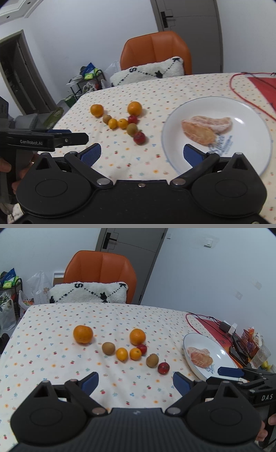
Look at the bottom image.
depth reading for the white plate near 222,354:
36 centimeters.
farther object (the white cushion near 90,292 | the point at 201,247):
The point at 201,247.
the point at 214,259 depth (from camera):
83 centimeters.
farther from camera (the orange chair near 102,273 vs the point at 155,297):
The point at 155,297.
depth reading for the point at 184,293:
125 centimeters.
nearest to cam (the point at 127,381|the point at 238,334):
The point at 127,381.
